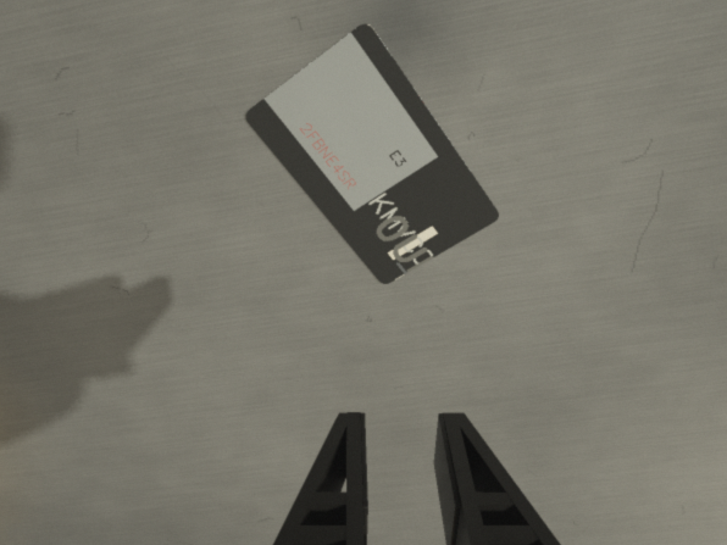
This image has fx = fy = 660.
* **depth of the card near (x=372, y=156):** 23.7 cm
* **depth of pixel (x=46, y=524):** 35.4 cm
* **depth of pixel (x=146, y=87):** 22.8 cm
